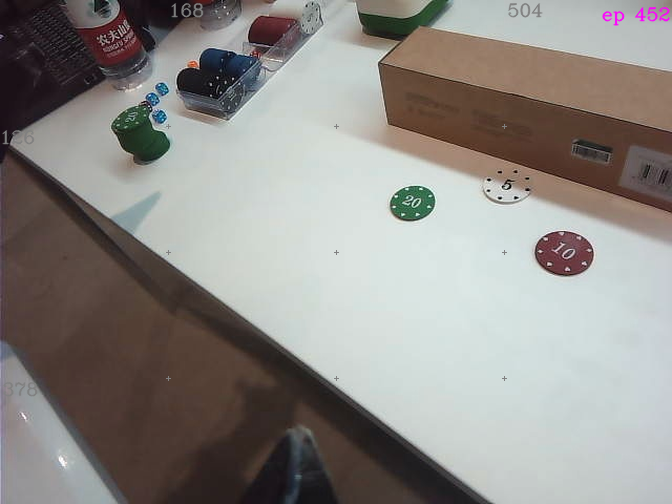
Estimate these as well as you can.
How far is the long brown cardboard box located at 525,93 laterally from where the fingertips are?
Best guess: 141 mm right.

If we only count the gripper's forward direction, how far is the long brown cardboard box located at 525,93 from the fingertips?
Looks like 313 mm.

